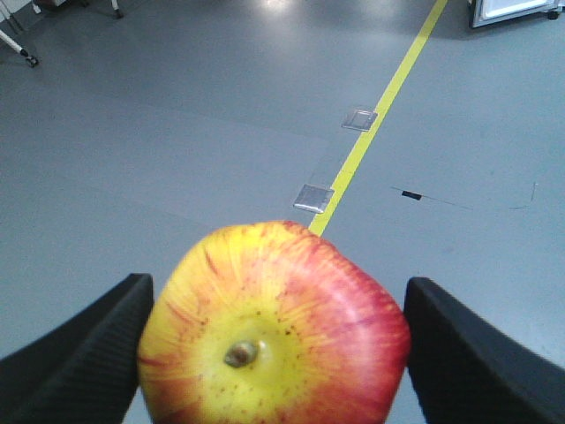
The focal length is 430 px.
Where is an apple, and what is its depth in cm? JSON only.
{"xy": [269, 330], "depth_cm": 10.7}
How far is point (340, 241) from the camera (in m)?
1.436
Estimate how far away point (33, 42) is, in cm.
296.8
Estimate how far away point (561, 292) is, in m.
1.191
